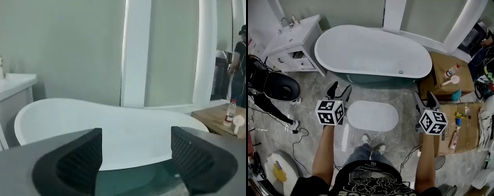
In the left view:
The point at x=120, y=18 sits 99.9 cm from the camera.
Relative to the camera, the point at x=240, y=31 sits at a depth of 98.9 cm.
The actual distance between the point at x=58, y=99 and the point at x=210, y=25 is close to 182.5 cm.
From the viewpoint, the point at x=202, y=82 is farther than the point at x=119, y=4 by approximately 35.1 cm.
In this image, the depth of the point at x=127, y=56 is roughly 102.7 cm.
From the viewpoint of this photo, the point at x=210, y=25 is 100.9 cm away.
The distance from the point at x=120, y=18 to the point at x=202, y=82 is 126.8 cm.
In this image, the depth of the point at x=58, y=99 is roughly 92.7 cm.
